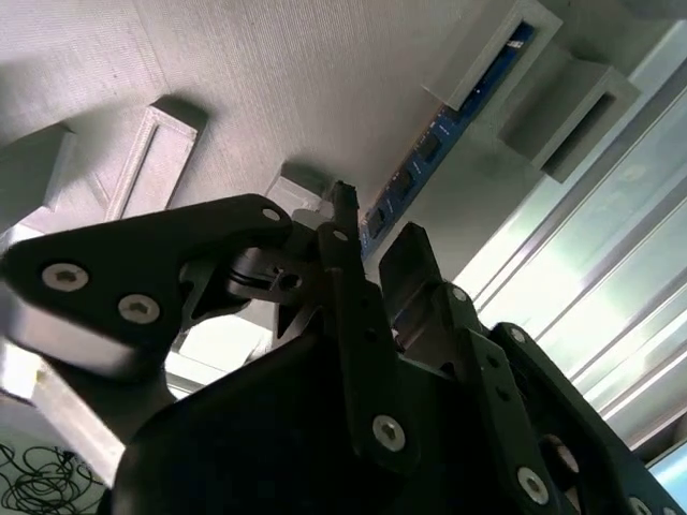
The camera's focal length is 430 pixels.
Question: In terms of depth, which comes first from the camera: the spot at (115,398) or the spot at (229,23)? Reply in plain English.
Answer: Pretty sure it's the spot at (115,398).

Question: Which is further off, the spot at (295,388) or the spot at (341,273)? Reply in plain English.
Answer: The spot at (341,273).

Question: How far is the spot at (191,268) from where the picture was taken (cm)? Reply in plain English.
Answer: Maybe 9.0 cm.

Question: What distance is there between the spot at (229,23) and the spot at (298,433) (cm)? Reply in plain English.
Answer: Roughly 12.6 cm.

Question: Camera-to-spot at (411,387) range (cm)? Reply in plain English.
Answer: It's about 8.5 cm away.

Question: Distance of the spot at (298,433) from the lens (cm)? Reply in plain English.
Answer: It's about 6.7 cm away.

Question: The spot at (411,387) and the spot at (341,273): distance (cm)? Reply in plain English.
Answer: Best guess: 3.1 cm.

